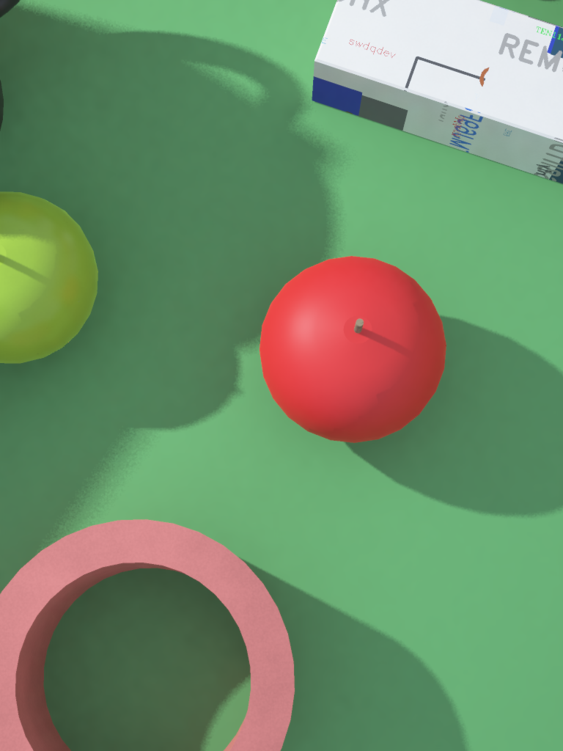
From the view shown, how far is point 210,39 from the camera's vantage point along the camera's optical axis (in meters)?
0.486

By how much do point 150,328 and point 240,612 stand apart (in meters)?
0.122

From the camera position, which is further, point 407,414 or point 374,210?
point 374,210

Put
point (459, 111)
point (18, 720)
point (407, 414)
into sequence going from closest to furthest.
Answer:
point (18, 720) → point (407, 414) → point (459, 111)

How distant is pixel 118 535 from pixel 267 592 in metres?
0.052

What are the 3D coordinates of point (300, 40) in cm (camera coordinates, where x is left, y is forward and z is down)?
(-0.8, 48.6, -13.4)

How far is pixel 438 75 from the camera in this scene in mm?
444

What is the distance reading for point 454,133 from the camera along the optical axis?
18.23 inches

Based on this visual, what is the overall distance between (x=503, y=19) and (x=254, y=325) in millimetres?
146

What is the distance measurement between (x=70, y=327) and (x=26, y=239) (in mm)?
35

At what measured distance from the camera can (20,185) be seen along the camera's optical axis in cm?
47.3

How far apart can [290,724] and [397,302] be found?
15.6 centimetres

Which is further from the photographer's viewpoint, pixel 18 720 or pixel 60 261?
pixel 60 261

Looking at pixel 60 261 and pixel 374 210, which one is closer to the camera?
pixel 60 261

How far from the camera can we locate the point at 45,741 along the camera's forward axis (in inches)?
16.10

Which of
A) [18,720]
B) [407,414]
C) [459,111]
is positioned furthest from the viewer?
[459,111]

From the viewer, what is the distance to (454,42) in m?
0.446

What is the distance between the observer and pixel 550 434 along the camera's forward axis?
45.5cm

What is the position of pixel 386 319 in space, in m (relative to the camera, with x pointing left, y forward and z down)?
(-0.035, 0.402, -0.019)

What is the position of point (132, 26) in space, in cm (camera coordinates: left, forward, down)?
(6.0, 48.7, -14.0)

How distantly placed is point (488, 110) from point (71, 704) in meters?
0.262

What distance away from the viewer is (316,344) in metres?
0.401

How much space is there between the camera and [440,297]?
0.465 m
